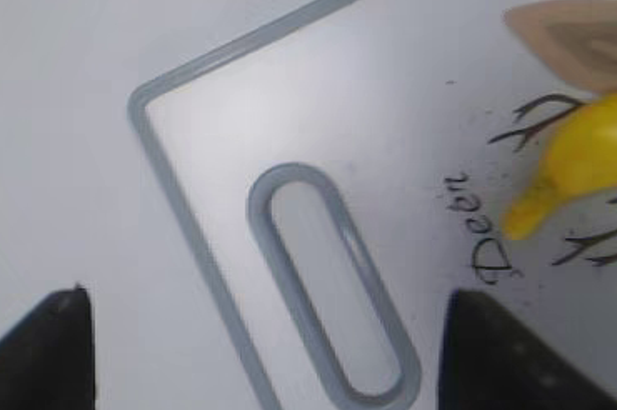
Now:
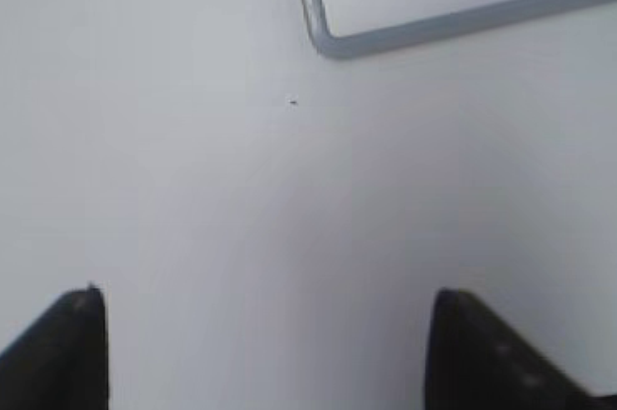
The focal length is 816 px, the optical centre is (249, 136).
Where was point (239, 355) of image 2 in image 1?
out of view
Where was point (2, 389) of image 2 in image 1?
on the gripper
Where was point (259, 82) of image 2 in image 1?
out of view
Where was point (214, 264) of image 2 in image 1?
out of view
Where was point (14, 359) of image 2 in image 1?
on the gripper
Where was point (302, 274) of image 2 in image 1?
out of view
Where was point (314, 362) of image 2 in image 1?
out of view
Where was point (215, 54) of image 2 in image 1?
out of view
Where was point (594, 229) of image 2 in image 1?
out of view
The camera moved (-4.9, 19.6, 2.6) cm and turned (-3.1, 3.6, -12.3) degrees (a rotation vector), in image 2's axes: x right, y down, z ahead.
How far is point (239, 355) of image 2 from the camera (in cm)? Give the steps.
Same point in image 1: out of view, so can't triangulate
Depth by eye: about 33.7 cm
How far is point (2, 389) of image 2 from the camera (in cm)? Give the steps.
Same point in image 1: it moves with the camera, so can't triangulate
Depth by eye: about 8.8 cm
